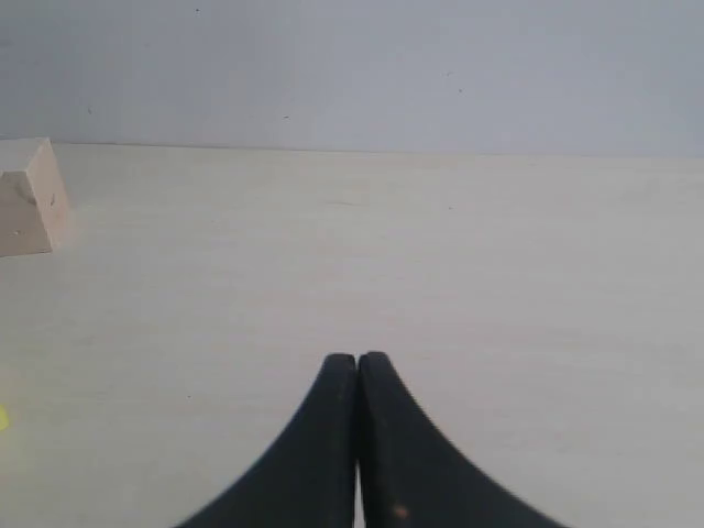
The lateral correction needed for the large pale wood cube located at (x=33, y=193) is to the left.
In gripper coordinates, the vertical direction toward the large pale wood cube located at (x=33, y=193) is down.
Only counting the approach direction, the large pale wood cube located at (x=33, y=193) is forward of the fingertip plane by 0.356 m.
